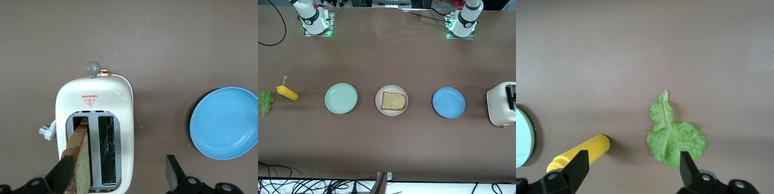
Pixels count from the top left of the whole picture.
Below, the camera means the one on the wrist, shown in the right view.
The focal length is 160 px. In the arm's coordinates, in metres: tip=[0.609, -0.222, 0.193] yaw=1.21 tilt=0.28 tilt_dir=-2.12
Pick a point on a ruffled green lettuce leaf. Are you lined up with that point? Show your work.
Ruffled green lettuce leaf: at (675, 136)
Where the gripper would land: (663, 119)
Gap right in the picture ~ 0.026 m
Gap up in the picture ~ -0.037 m
Picture right, in the arm's axes = (cos(yaw), sin(yaw)) = (cos(1.21), sin(1.21)) = (0.353, 0.936)
Picture up, in the arm's axes = (-sin(yaw), cos(yaw)) = (-0.936, 0.353)
Move = gap right * picture right + gap up * picture up = 0.026 * (0.353, 0.936) + (-0.037) * (-0.936, 0.353) = (0.044, 0.011) m
New position = tip + move = (0.609, -0.222) + (0.044, 0.011) = (0.653, -0.211) m
Distance to move = sqrt(0.044**2 + 0.011**2) = 0.045 m
Lined up (within 0.02 m)? 0.045 >= 0.02, so no
